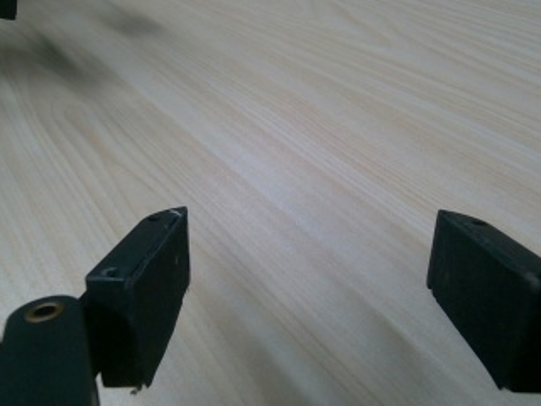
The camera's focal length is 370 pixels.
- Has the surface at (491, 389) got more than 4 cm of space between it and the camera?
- yep
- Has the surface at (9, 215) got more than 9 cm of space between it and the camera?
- yep
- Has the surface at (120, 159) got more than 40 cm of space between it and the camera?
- nope
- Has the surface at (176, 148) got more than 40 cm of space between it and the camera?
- nope
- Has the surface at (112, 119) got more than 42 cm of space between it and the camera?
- nope
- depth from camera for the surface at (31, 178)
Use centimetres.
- about 17.5 cm
